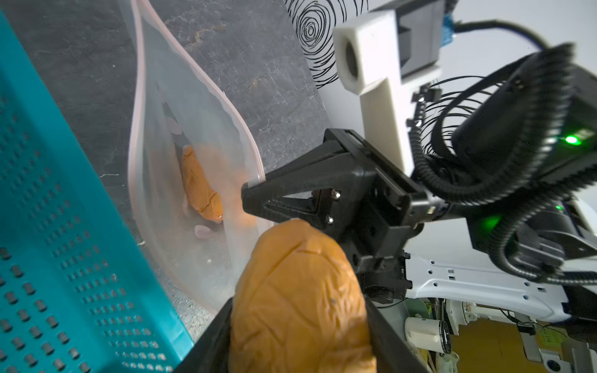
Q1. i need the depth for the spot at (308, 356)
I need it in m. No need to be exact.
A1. It's 0.07m away.

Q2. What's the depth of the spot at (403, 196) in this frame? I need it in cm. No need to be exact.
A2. 13cm from the camera.

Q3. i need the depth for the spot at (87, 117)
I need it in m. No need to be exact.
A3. 0.21m.

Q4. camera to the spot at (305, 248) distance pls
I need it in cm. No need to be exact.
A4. About 8cm from the camera.

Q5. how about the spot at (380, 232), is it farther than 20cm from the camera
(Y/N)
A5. N

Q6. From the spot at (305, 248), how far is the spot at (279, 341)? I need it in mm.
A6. The distance is about 29mm.

